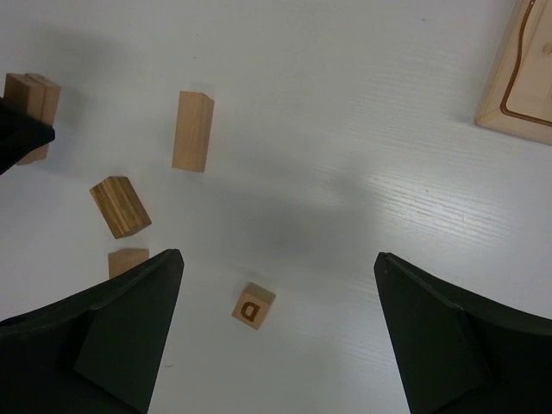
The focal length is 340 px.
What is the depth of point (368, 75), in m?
0.316
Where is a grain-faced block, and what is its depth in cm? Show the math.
Location: (119, 204)
Edge pixels: (106, 179), (135, 233)
Size in pixels = √((135 − 106)² + (233 − 179)²) = 61 px
Physical size ≈ 6.2 cm
Depth = focal length × physical size / size in pixels = 340 × 6.2 / 61 = 34.6 cm
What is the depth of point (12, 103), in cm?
28.2
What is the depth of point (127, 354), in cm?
9.6
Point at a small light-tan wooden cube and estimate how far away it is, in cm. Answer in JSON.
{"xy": [122, 260], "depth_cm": 35.1}
